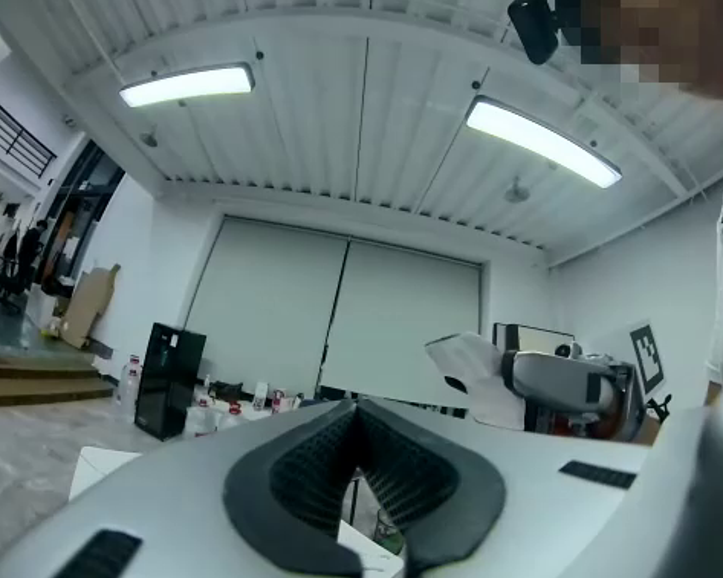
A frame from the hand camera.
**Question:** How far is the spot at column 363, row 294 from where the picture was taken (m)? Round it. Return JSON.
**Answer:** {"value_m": 2.8}

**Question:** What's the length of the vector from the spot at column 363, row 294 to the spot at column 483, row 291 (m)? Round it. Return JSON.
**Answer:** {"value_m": 1.6}

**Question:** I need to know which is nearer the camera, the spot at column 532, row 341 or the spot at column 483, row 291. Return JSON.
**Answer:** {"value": "spot at column 532, row 341"}

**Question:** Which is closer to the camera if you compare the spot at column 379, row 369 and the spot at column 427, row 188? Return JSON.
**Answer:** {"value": "spot at column 427, row 188"}

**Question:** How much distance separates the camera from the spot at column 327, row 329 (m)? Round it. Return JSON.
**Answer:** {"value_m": 2.7}

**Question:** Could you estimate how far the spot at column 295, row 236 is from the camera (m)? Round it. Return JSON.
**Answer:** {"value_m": 2.9}

